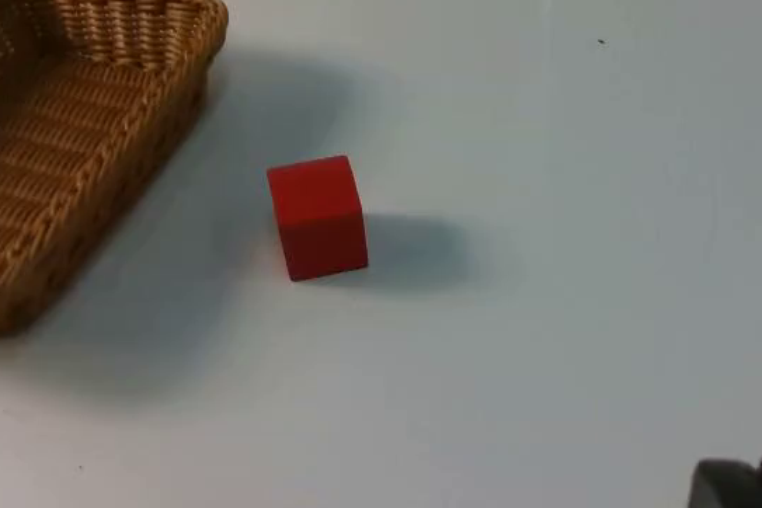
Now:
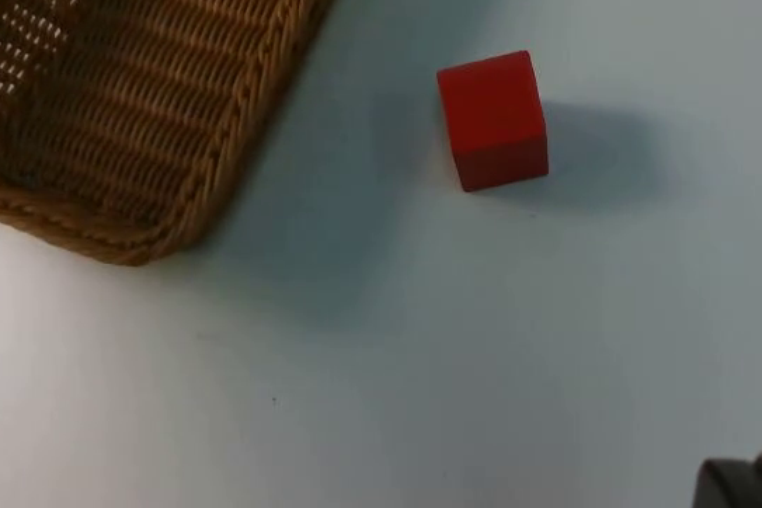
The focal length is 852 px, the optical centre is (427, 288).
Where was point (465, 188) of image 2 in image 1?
[292, 278]
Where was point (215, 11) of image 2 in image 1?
[66, 149]
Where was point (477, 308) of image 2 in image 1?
[301, 375]
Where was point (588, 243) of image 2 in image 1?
[406, 319]
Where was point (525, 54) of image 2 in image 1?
[345, 157]
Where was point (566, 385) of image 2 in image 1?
[386, 437]
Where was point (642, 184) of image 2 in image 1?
[452, 273]
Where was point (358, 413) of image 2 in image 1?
[171, 477]
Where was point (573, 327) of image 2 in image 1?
[393, 387]
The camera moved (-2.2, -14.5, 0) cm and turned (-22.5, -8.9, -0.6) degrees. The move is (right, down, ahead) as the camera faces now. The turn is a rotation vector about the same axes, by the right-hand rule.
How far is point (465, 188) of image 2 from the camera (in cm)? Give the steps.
Match in image 1: (292, 278)
Lens distortion: small
Without the rotation = (292, 278) rotated by (22.5, 8.9, 0.6) degrees = (423, -76)
Shift in y = -76 - 188 = -264 px
Pixels from centre = -76 - 288 = -364 px
Depth = (focal length * move down - pixels from centre * move ahead) / shift = (852 * (-14.5) - (-364) * 0) / (-264) = (-12354 - 0) / (-264) = -12354 / (-264) = 46.8 cm
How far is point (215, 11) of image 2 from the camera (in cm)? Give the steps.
Match in image 1: (66, 149)
Lens distortion: small
Without the rotation = (66, 149) rotated by (22.5, 8.9, 0.6) degrees = (176, -224)
Shift in y = -224 - 11 = -235 px
Pixels from centre = -224 - 288 = -512 px
Depth = (focal length * move down - pixels from centre * move ahead) / shift = (852 * (-14.5) - (-512) * 0) / (-235) = (-12354 - 0) / (-235) = -12354 / (-235) = 52.6 cm
